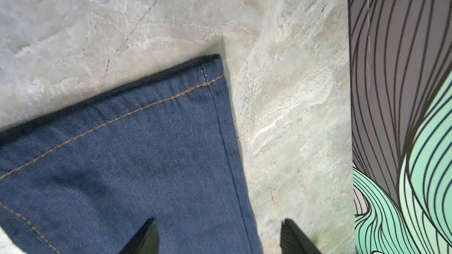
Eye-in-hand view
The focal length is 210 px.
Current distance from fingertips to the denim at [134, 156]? 86mm
